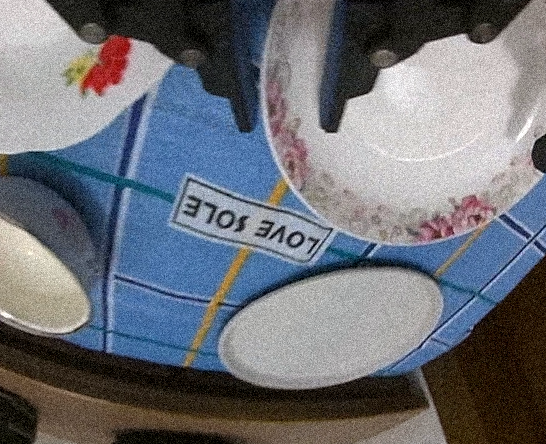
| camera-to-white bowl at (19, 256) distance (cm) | 18 |
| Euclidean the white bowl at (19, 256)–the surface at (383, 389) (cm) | 47 |
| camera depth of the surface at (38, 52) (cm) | 10 |
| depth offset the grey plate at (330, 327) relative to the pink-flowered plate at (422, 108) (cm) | 13 |
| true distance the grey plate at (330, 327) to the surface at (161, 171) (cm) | 19 |
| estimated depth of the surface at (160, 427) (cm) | 33 |
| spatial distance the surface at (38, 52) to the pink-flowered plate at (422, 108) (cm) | 18 |
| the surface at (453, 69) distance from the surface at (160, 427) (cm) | 44 |
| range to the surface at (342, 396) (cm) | 39 |
